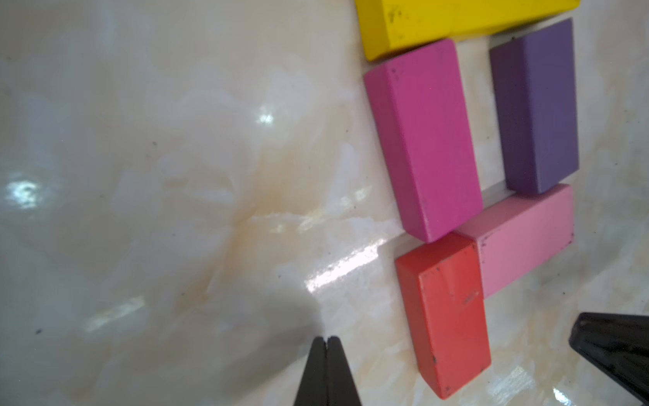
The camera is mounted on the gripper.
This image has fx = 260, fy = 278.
Which object, the surface at (97, 235) or the surface at (626, 251), has more distance to the camera? Format: JSON -> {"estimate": "surface at (626, 251)"}
Which object, the surface at (57, 128) or the surface at (589, 3), has more distance to the camera? Format: JSON -> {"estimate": "surface at (589, 3)"}
Which object, the surface at (478, 242) or the surface at (120, 218), has more distance to the camera? Format: JSON -> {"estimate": "surface at (478, 242)"}
